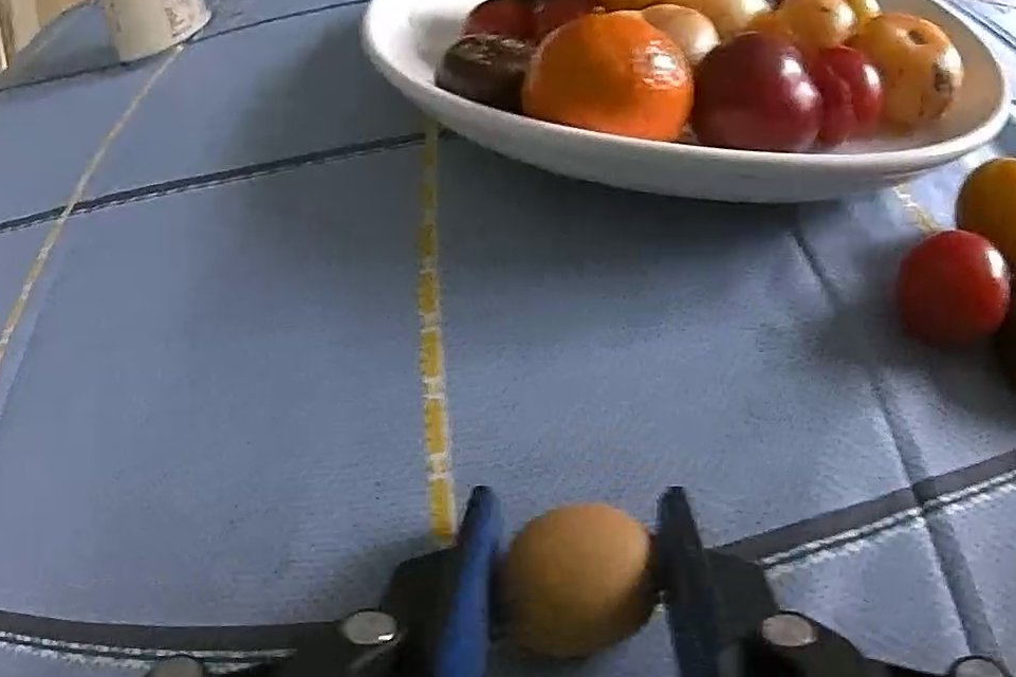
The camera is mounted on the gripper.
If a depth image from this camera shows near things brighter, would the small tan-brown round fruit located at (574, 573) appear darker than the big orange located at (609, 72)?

no

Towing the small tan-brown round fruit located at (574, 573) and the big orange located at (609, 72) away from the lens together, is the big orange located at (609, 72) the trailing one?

no

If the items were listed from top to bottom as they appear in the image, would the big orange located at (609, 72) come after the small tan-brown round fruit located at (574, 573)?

no

